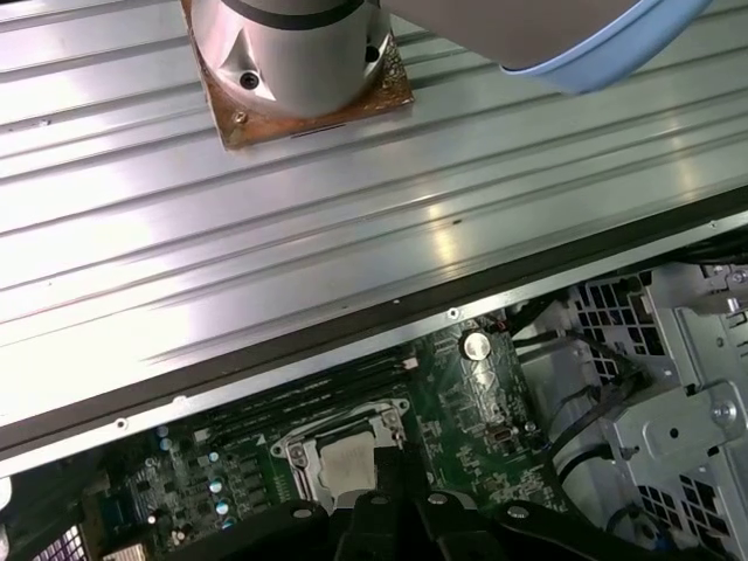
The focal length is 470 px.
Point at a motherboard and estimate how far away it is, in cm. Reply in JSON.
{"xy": [191, 478], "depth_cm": 31.3}
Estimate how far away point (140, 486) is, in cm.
30.8
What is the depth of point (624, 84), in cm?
42.3
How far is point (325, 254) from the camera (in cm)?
36.8
